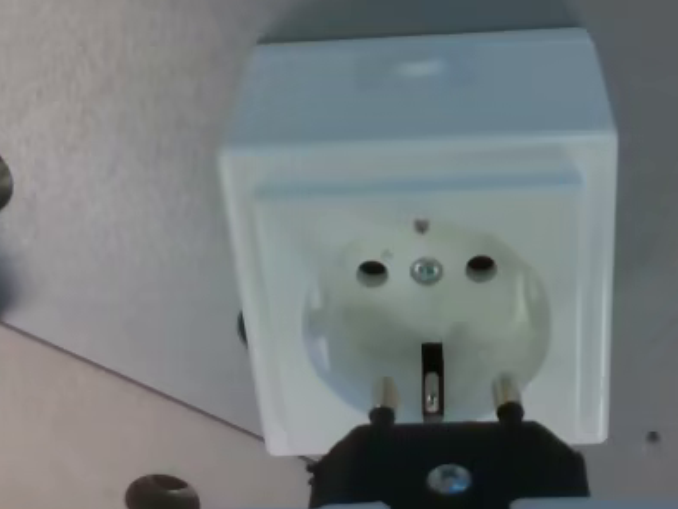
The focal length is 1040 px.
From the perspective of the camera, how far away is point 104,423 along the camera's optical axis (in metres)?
0.24

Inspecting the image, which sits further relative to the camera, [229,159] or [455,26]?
[455,26]

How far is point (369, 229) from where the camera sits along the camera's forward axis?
0.16m

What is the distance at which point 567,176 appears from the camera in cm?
15.6

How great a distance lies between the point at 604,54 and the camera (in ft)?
0.63

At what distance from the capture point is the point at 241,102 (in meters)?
0.18

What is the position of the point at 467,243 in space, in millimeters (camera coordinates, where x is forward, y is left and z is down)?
(178, -21, -2)

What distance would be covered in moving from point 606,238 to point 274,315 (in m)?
0.05

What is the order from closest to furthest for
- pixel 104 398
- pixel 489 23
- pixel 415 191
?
pixel 415 191 < pixel 489 23 < pixel 104 398

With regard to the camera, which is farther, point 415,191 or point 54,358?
point 54,358

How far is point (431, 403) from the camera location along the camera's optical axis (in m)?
0.18

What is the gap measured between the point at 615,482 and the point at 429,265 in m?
0.09

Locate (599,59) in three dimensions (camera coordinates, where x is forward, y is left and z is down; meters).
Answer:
(0.192, -0.047, -0.036)

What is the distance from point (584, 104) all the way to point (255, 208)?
53mm

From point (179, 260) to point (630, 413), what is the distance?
0.10 meters

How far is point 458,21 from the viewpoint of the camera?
191 mm

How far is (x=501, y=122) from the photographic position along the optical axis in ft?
0.53

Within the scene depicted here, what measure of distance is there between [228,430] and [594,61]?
117 mm

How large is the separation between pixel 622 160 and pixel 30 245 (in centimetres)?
11.8

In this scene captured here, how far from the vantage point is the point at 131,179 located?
21.3cm

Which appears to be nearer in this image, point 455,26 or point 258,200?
point 258,200

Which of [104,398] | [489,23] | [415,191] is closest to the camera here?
[415,191]

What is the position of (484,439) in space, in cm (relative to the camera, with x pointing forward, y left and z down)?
(12.2, -1.6, 2.1)
